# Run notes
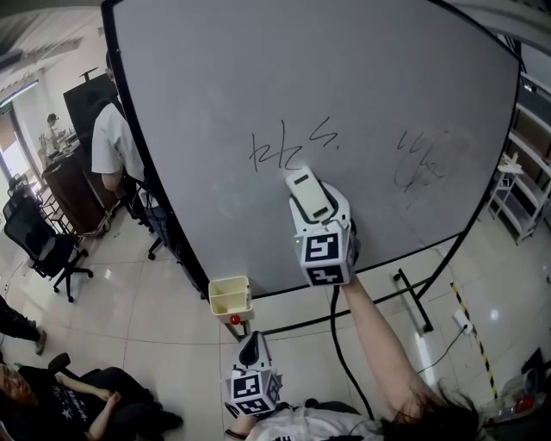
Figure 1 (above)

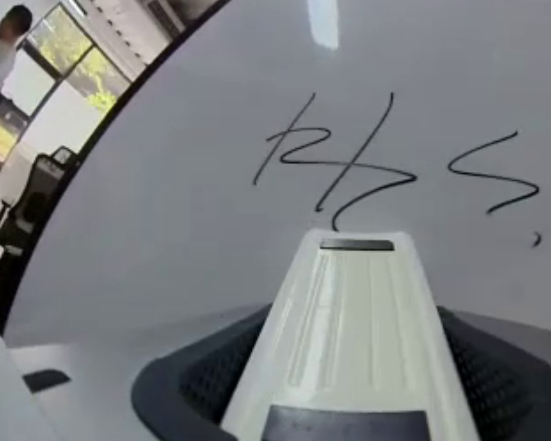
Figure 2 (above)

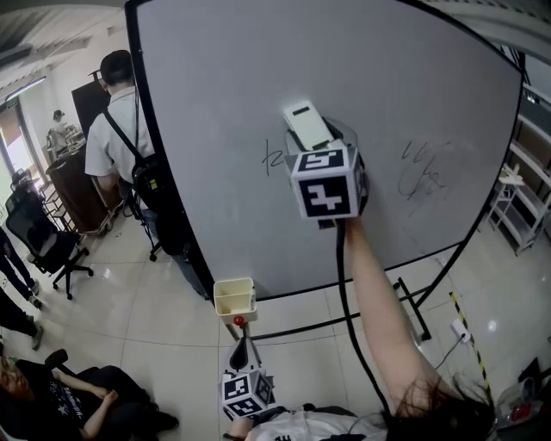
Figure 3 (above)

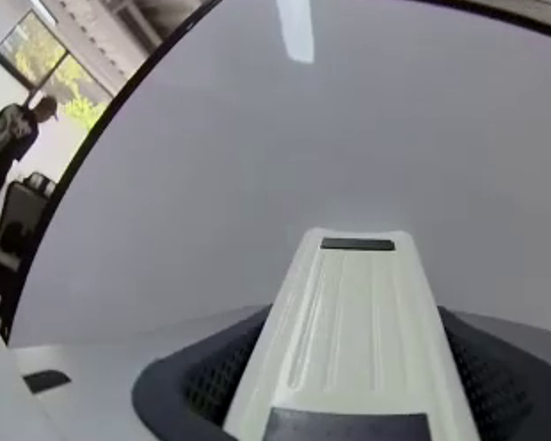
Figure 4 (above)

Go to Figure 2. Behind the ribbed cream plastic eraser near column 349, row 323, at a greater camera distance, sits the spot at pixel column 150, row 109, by 15.0 cm.
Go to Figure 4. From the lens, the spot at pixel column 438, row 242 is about 10.9 cm away.
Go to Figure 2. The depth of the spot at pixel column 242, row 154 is 17.7 cm.
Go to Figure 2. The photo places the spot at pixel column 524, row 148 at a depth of 10.6 cm.
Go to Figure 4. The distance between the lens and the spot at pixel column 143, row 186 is 19.3 cm.
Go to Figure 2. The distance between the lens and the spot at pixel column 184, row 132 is 20.6 cm.
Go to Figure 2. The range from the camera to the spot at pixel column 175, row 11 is 248.5 cm.
